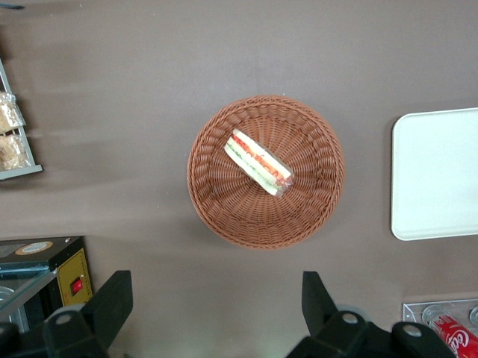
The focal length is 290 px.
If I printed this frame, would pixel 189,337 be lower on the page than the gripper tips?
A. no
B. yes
B
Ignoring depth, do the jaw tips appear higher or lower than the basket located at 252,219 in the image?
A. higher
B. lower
B
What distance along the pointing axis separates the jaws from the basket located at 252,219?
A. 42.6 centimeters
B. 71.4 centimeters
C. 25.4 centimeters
A
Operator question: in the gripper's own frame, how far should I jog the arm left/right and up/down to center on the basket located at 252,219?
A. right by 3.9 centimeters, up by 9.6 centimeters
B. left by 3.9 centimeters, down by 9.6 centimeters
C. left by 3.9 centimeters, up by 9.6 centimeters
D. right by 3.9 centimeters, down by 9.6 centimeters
D
